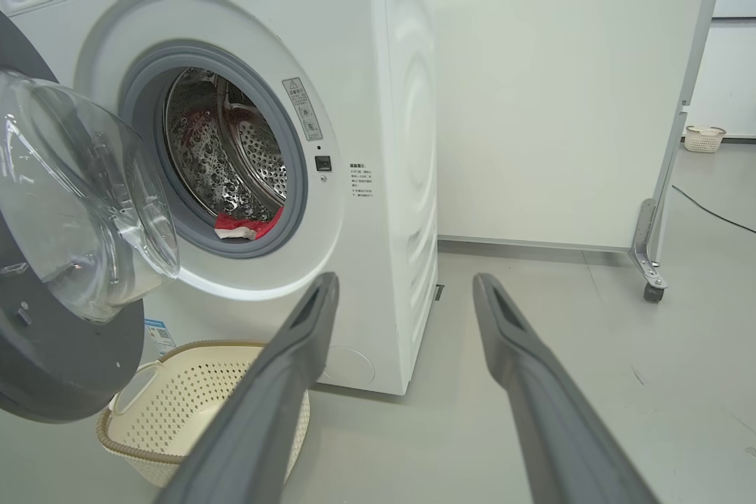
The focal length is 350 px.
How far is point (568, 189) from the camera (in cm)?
95.5
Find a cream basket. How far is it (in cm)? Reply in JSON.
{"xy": [148, 431], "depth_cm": 55.4}
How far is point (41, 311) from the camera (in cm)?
27.4
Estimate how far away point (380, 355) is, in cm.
61.2
